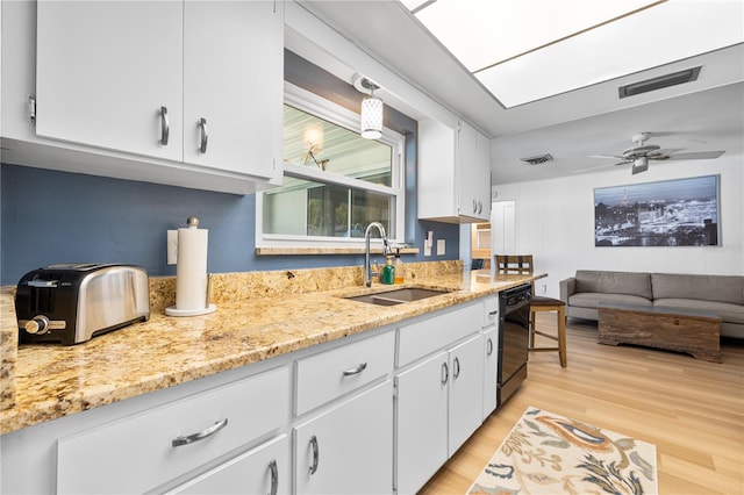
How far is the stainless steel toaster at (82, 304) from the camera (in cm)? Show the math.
Opposite edges: (14, 303), (149, 303)
Physical size ≈ 31.5 cm
Size in the image = 149 − 14 = 135 px
Focal length ≈ 320 px
Distance from the camera = focal length × physical size ÷ size in the image = 320 × 31.5 ÷ 135 = 74.7 cm
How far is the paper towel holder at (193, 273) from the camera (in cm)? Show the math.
Opposite edges: (189, 217), (199, 315)
Physical size ≈ 34.4 cm
Size in the image = √((199 − 189)² + (315 − 217)²) = 99 px
Distance from the camera = focal length × physical size ÷ size in the image = 320 × 34.4 ÷ 99 = 111.2 cm
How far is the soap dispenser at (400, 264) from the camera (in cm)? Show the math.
Opposite edges: (399, 248), (399, 284)
Physical size ≈ 24.1 cm
Size in the image = 284 − 248 = 36 px
Distance from the camera = focal length × physical size ÷ size in the image = 320 × 24.1 ÷ 36 = 214.2 cm
